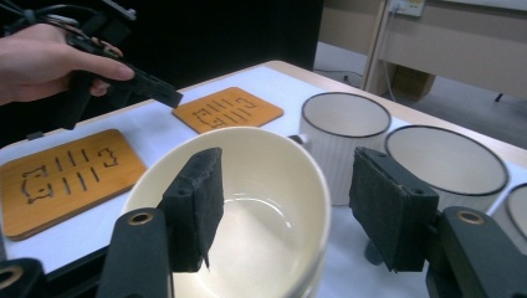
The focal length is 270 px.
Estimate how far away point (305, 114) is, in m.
0.259
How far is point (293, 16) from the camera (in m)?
1.501
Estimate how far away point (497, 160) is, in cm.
20.9
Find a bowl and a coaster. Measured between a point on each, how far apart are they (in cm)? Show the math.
Bowl: pixel (267, 250), depth ≈ 18.6 cm
Coaster: pixel (231, 108), depth ≈ 45.9 cm
Gap across the image ≈ 15.0 cm
Depth gap = 45.9 - 18.6 = 27.3 cm
Total distance = sqrt(gap across the image^2 + depth gap^2) = sqrt(15.0^2 + 27.3^2) = 31.1 cm
